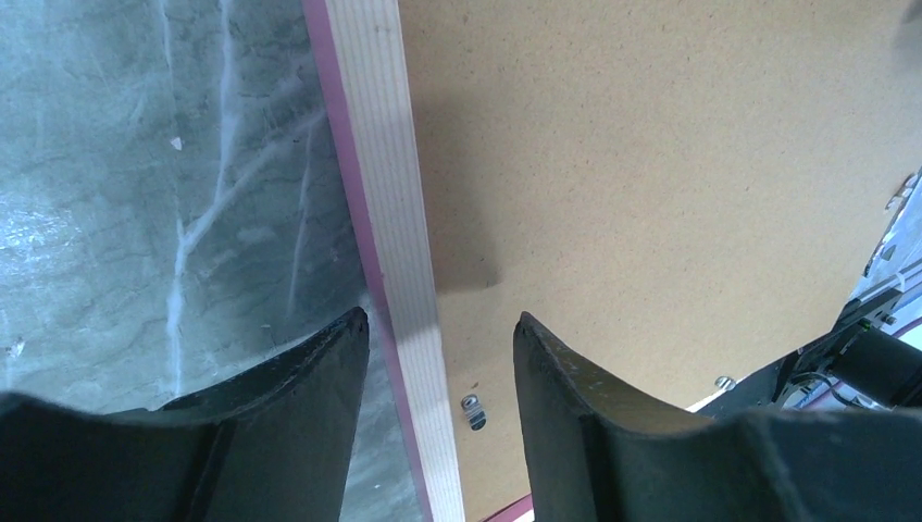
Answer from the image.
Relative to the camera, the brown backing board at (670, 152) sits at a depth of 18.2 centimetres.
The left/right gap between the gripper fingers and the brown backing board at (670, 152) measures 8.7 centimetres right.
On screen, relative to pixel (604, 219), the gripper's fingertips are lower.
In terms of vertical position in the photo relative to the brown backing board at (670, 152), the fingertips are further down.
